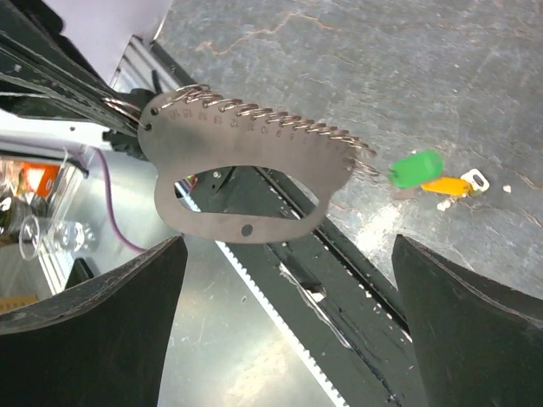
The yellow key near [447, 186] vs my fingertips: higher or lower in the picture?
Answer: higher
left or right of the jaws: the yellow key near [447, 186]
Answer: right
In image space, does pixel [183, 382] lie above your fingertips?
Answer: no
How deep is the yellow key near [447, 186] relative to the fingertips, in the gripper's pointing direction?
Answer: around 16.3 centimeters
